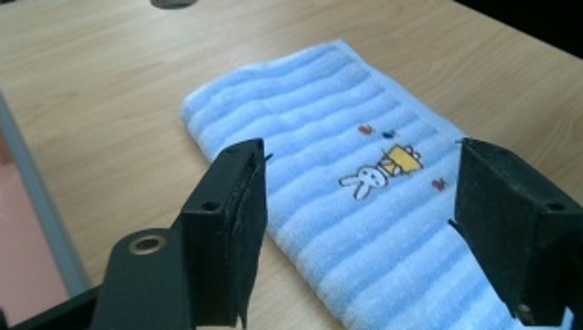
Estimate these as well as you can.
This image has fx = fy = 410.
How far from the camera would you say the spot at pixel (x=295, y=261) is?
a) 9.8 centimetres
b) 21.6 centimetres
b) 21.6 centimetres
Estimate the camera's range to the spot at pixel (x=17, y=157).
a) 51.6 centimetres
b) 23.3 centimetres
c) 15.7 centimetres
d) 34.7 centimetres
c) 15.7 centimetres
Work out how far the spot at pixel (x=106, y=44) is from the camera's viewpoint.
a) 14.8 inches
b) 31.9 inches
a) 14.8 inches
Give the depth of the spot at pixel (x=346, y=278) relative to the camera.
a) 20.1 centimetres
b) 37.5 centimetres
a) 20.1 centimetres
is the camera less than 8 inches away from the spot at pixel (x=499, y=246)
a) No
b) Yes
b) Yes
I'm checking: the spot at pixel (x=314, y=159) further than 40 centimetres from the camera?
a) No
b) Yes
a) No
